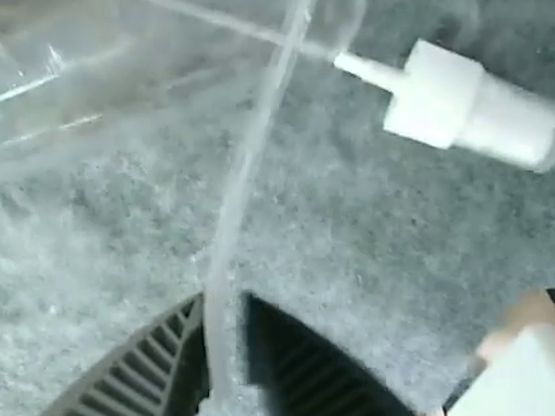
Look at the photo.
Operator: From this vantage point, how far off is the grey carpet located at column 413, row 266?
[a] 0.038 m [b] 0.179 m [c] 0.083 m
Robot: b
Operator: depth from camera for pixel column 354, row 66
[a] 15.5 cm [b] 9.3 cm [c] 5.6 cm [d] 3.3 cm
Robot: a
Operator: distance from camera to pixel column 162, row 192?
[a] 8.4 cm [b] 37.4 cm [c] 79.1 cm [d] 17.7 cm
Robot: d
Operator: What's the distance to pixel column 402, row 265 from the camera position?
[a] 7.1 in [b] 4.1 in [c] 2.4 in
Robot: a
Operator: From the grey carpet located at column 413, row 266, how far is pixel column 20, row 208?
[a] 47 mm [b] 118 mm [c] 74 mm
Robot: b
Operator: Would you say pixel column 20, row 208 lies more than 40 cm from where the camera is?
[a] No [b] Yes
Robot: a
